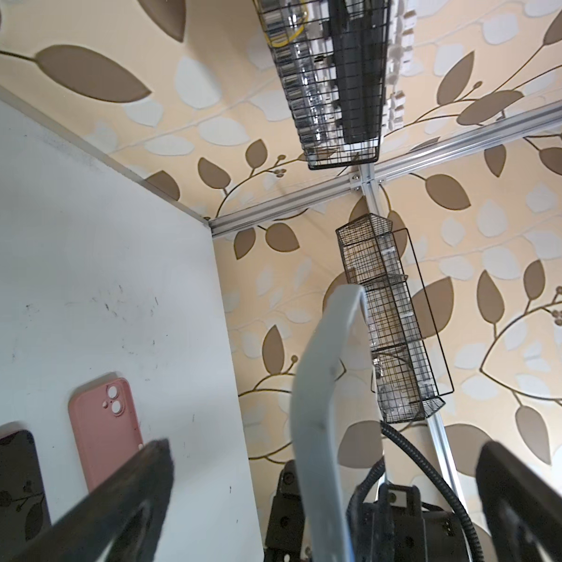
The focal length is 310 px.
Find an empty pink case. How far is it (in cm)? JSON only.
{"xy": [105, 432], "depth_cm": 37.1}
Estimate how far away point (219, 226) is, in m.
0.822
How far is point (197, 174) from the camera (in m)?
0.628
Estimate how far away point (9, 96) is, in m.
0.372
